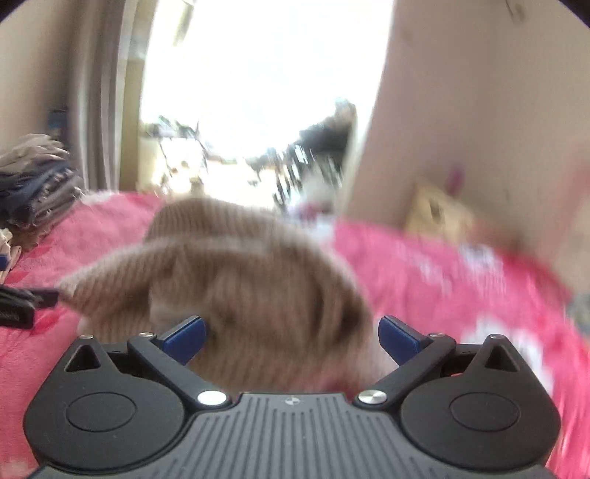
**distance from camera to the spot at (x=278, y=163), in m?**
About 2.28 m

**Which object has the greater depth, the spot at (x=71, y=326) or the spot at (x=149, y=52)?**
The spot at (x=149, y=52)

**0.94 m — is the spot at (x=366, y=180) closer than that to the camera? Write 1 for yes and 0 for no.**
0

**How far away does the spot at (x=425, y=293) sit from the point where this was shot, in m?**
About 0.60 m

